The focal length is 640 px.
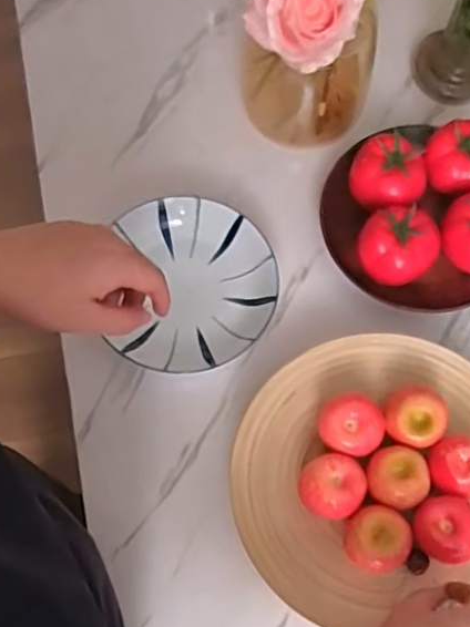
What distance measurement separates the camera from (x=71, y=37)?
88.0 cm

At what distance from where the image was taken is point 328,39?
1.906 feet

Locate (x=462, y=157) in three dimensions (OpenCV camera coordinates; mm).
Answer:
(237, -153, 704)

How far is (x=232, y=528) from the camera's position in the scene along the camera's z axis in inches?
23.95

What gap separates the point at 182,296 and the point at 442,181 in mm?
305

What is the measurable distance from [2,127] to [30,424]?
913mm

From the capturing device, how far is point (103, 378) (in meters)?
0.664

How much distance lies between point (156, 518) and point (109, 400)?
0.437ft

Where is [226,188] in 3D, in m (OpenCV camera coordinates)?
(-0.011, -0.141, 0.807)

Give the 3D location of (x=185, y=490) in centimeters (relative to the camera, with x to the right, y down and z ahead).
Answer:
(-5.1, 18.5, 63.0)

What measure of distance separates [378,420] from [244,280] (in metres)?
0.216

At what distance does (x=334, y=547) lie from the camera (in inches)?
23.33

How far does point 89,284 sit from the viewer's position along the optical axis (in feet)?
1.472

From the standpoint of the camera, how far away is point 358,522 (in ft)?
1.830

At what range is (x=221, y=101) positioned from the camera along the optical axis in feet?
2.692

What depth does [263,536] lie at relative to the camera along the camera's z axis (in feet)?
1.877
